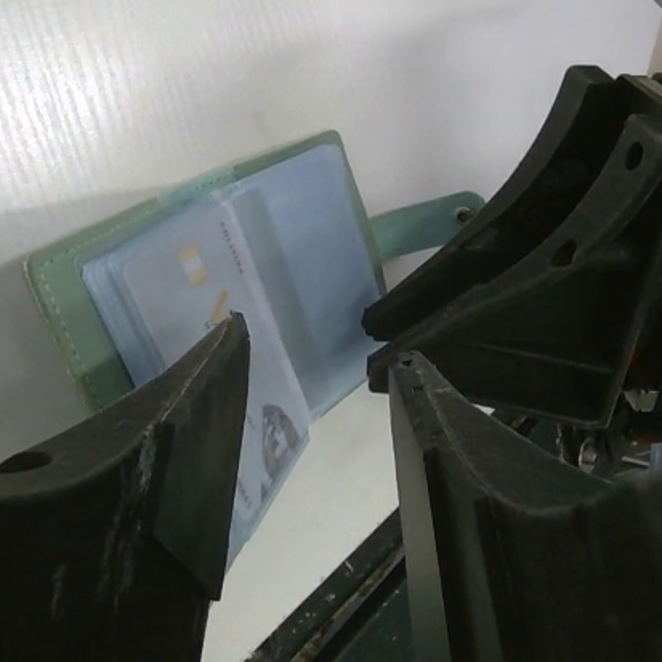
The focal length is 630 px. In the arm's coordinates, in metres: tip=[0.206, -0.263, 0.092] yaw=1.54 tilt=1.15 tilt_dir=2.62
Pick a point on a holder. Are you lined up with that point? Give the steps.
Holder: pixel (56, 303)
Going straight down, the gripper lands at: (154, 355)
Error right in the image ≈ -0.036 m
Error up in the image ≈ 0.016 m
Image right, in the arm's axes = (cos(yaw), sin(yaw)) = (cos(1.54), sin(1.54)) = (0.031, 1.000)
Image up, in the arm's axes = (-sin(yaw), cos(yaw)) = (-1.000, 0.031)
Move = error right × image right + error up × image up = -0.036 × (0.031, 1.000) + 0.016 × (-1.000, 0.031) = (-0.017, -0.036) m
Target = tip + move = (0.206, -0.263) + (-0.017, -0.036) = (0.189, -0.299) m
Distance to move = √((-0.017)² + (-0.036)²) = 0.040 m
Lined up (within 0.02 m)? 0.040 ≥ 0.02, so no
